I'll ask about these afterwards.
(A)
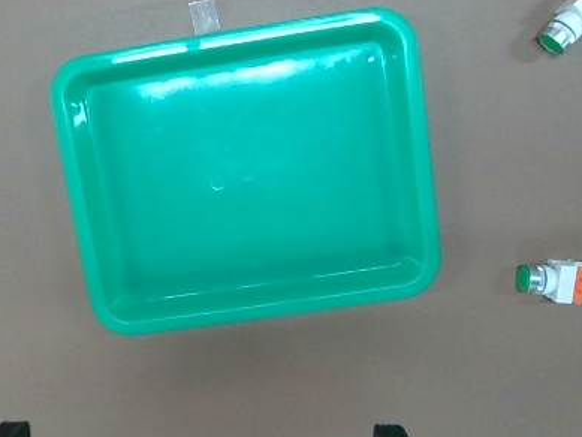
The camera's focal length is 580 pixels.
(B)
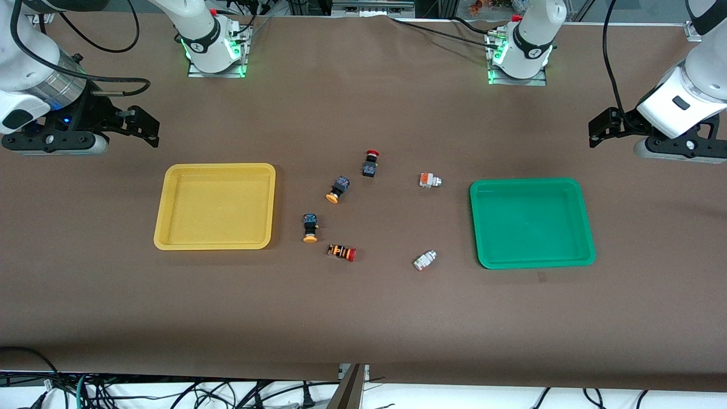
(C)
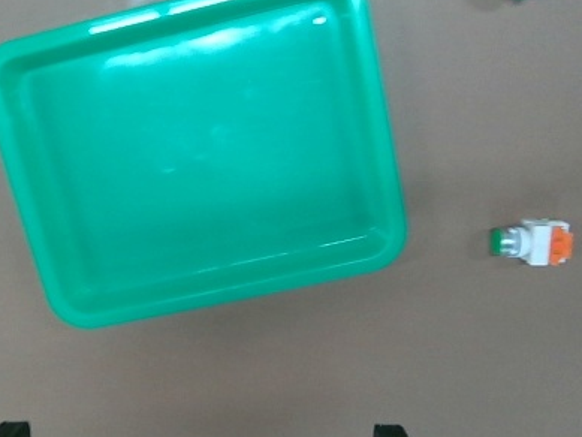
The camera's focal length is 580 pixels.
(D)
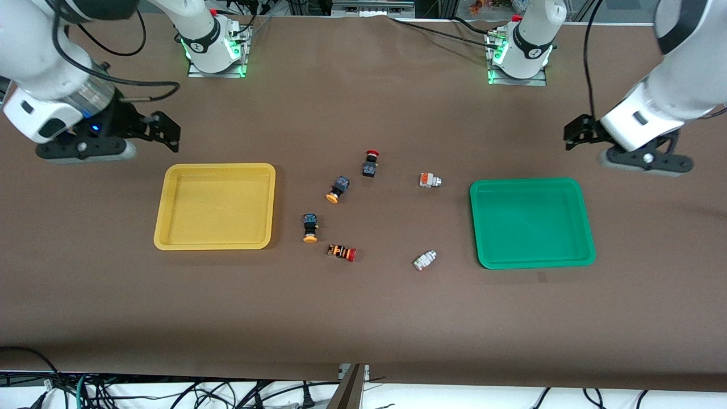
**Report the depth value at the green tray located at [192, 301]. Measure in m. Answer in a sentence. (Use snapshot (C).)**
Relative to the camera, the green tray located at [192, 301] sits at a depth of 0.553 metres.

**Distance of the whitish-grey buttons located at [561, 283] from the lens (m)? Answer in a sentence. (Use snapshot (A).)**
The range from the camera to the whitish-grey buttons located at [561, 283] is 0.578 metres.

